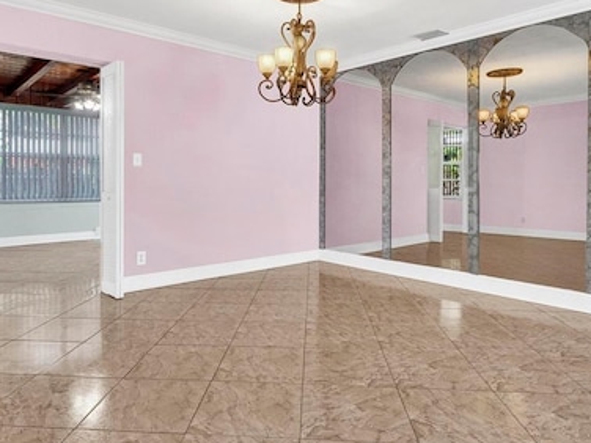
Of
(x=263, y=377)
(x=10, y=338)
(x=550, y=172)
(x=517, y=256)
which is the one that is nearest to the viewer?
(x=263, y=377)

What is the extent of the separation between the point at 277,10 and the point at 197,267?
268 centimetres

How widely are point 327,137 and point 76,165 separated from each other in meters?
4.92

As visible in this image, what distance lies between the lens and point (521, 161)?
8.33m

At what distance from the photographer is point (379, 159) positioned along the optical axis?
6940 millimetres

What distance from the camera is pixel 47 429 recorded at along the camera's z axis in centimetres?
204

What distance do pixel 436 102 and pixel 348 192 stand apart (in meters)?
2.59

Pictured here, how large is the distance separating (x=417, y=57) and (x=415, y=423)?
4.37 metres

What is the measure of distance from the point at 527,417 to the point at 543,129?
703 centimetres

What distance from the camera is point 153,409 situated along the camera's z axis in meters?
2.24

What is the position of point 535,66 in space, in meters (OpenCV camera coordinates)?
(2.97, -1.93, 5.83)

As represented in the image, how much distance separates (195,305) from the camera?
4.04m

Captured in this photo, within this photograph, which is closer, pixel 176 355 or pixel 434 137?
pixel 176 355

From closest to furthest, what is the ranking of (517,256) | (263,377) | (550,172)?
(263,377) < (517,256) < (550,172)

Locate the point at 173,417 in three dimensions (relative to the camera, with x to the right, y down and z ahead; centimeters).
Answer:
(-57, 90, 217)

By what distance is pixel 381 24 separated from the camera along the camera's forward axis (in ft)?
14.4

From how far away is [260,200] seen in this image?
18.2 feet

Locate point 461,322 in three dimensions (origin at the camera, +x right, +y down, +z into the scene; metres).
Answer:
(1.27, 0.77, 3.69)

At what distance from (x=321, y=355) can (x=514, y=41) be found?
3.94 m

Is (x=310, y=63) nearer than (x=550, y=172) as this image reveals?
Yes

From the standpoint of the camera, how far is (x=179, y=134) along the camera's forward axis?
4.69 meters

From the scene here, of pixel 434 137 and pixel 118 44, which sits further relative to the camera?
pixel 434 137

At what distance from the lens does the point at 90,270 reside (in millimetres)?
5590
